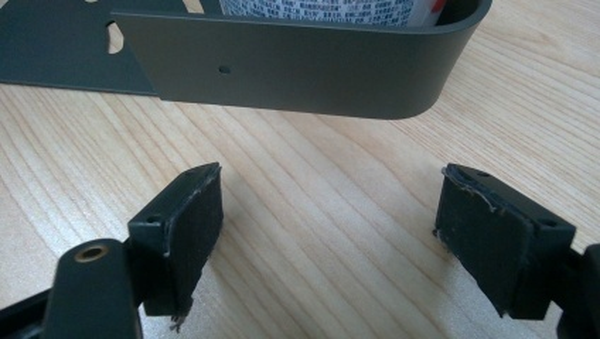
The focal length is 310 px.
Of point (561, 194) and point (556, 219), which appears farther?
point (561, 194)

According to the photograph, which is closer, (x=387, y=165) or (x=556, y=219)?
(x=556, y=219)

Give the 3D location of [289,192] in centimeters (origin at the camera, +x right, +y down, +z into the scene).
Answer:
(-0.4, 0.8, 11.0)

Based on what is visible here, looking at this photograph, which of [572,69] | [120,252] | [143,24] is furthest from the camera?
[572,69]

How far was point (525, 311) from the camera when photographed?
61 mm

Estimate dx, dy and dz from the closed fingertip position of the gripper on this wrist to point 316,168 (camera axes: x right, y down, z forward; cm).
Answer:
(-0.3, -0.7, 0.2)

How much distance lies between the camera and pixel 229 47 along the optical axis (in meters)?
0.10

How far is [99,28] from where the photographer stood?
15.0cm

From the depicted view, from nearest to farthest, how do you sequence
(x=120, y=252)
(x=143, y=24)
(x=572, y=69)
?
(x=120, y=252) < (x=143, y=24) < (x=572, y=69)

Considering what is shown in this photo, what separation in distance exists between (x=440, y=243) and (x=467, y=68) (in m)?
0.09

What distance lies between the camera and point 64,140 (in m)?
0.12

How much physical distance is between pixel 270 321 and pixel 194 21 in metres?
0.09

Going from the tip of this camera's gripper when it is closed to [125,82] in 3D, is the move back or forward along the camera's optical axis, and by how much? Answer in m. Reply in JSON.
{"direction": "forward", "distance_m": 0.020}

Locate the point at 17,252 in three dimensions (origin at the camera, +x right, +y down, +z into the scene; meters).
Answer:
(-0.092, 0.027, 0.100)

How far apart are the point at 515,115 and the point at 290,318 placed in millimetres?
119

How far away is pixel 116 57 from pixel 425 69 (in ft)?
0.43

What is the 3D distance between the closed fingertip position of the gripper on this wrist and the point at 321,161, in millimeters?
10

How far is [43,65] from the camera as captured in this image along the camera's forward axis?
13.8cm

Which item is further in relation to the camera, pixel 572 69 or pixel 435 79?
pixel 572 69

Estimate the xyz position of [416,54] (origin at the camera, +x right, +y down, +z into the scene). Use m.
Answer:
(0.037, -0.036, 0.097)

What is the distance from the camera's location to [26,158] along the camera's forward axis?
0.384 feet

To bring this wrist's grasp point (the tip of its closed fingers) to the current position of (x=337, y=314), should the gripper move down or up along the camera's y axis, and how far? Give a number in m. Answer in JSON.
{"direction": "down", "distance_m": 0.037}

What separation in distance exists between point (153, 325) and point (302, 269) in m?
0.04

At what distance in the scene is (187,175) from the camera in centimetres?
8.0

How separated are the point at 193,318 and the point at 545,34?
196mm

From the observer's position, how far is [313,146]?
0.12m

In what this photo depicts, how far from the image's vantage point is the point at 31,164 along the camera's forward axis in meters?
0.12
